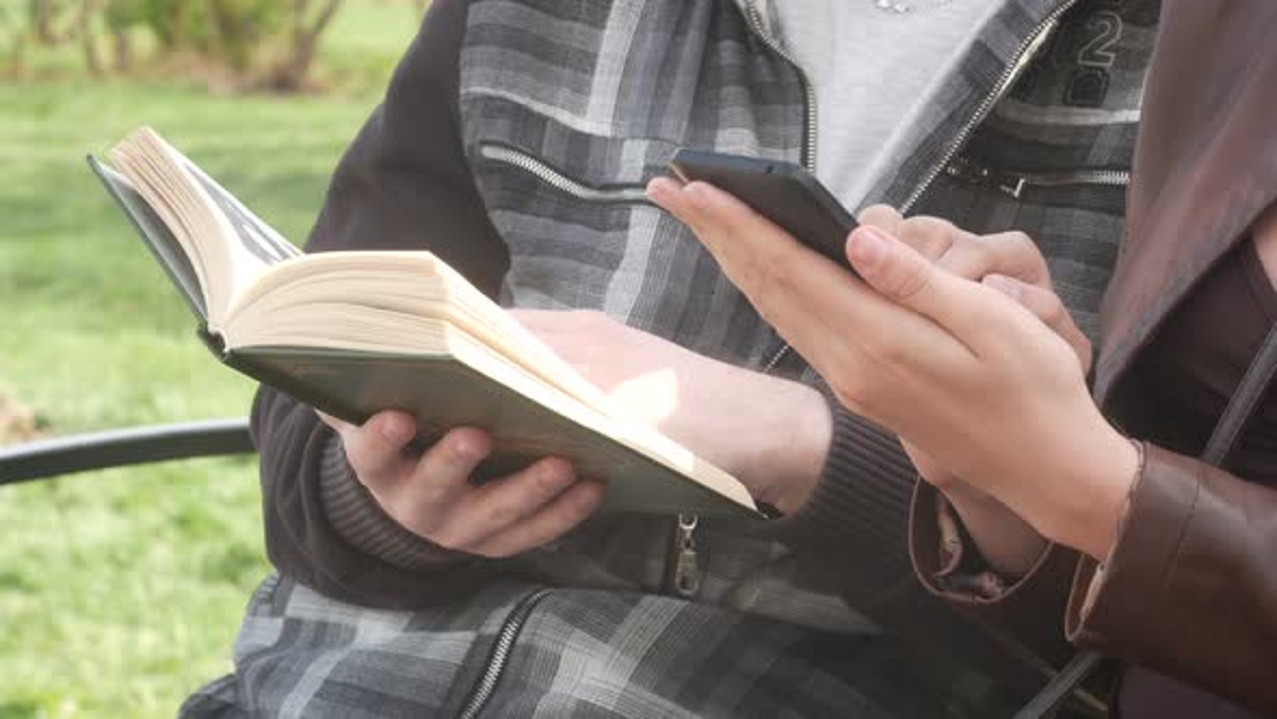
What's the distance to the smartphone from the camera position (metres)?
1.10
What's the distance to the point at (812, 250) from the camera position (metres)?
1.13
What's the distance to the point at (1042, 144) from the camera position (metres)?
1.41
